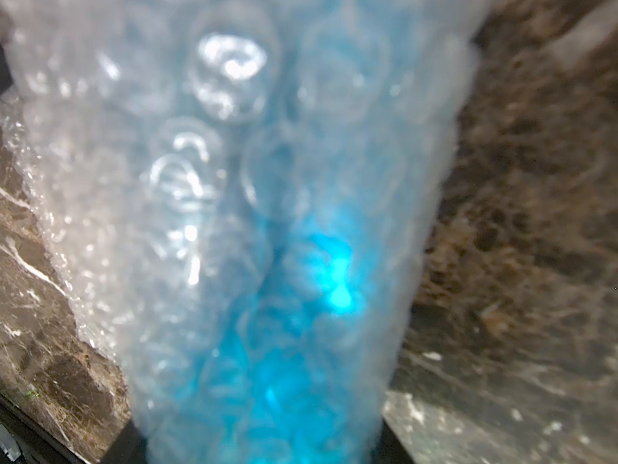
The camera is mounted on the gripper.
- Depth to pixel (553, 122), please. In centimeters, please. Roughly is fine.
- approximately 7 cm
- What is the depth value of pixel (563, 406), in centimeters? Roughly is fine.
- approximately 9 cm
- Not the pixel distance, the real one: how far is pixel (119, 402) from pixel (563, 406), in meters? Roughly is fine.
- approximately 0.21 m
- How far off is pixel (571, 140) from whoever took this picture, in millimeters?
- approximately 72 mm
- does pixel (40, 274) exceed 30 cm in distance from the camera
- no
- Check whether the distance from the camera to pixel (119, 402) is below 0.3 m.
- yes
